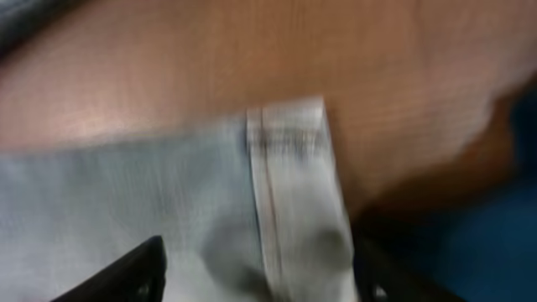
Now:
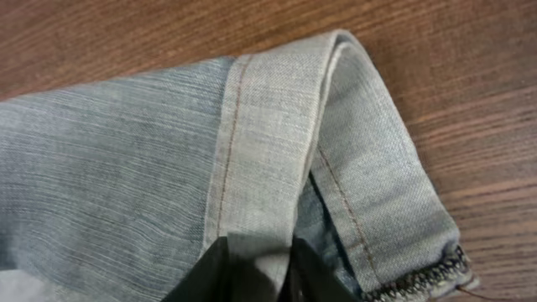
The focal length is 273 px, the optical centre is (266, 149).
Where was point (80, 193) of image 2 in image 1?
out of view
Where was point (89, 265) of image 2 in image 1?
out of view
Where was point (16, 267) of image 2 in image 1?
out of view
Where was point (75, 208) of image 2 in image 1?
out of view
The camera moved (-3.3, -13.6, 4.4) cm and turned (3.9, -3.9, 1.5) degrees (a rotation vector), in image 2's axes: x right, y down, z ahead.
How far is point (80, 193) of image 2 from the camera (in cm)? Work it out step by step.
Same point in image 1: out of view, so can't triangulate
Depth ≈ 11.8 cm
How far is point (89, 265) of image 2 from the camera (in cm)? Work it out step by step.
Same point in image 1: out of view, so can't triangulate
Depth ≈ 11.5 cm
